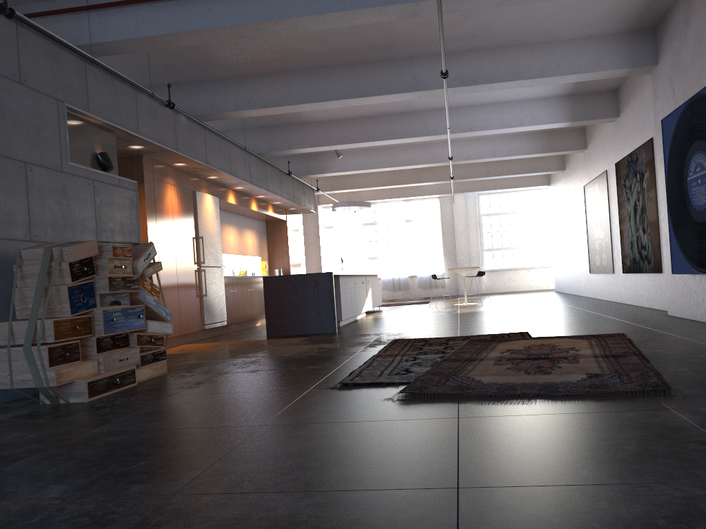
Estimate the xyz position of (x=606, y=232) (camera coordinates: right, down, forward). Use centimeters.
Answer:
(476, -95, 1279)

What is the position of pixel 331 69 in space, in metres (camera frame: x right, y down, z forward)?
(-0.70, -3.08, 9.01)

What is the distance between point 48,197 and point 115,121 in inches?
62.5

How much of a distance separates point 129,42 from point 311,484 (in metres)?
5.74

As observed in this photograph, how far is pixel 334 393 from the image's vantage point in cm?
431

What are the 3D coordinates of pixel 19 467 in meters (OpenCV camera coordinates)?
(-1.73, 0.91, 2.93)

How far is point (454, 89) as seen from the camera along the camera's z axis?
8.85 meters

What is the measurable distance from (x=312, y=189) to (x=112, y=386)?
38.4 ft

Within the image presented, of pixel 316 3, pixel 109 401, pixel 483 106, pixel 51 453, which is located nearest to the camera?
pixel 51 453

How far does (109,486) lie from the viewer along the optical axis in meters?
2.53

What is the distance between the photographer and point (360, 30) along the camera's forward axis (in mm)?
7774

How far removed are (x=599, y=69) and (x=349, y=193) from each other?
42.1ft

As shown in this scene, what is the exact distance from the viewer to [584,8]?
24.9ft

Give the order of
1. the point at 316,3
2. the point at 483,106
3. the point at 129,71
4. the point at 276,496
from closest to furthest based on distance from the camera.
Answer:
1. the point at 276,496
2. the point at 316,3
3. the point at 129,71
4. the point at 483,106

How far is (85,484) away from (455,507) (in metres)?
1.60

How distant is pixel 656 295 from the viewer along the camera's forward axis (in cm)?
985

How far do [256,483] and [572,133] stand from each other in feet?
44.0

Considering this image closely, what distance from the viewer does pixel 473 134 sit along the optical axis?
38.9 feet

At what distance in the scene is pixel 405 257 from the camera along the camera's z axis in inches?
910

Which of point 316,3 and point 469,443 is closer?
point 469,443

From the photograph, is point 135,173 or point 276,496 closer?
point 276,496

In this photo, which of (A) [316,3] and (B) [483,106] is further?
(B) [483,106]

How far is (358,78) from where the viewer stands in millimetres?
8960
